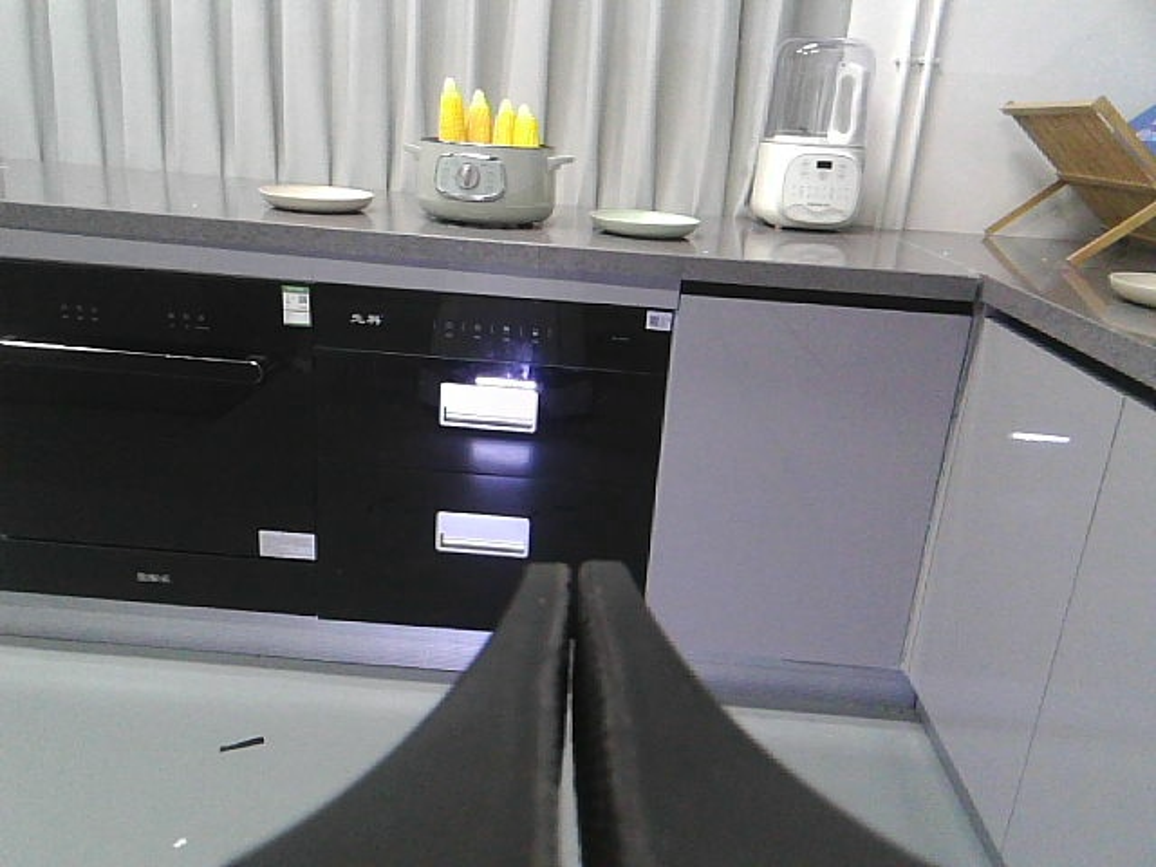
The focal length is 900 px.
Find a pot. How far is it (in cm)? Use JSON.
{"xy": [492, 185], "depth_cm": 156.0}
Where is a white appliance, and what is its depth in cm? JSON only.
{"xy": [808, 170], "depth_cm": 174.9}
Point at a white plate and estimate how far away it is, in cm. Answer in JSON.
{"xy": [291, 197], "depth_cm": 162.2}
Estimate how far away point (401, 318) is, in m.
1.44
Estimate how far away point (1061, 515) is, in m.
0.96
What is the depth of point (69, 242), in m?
1.46
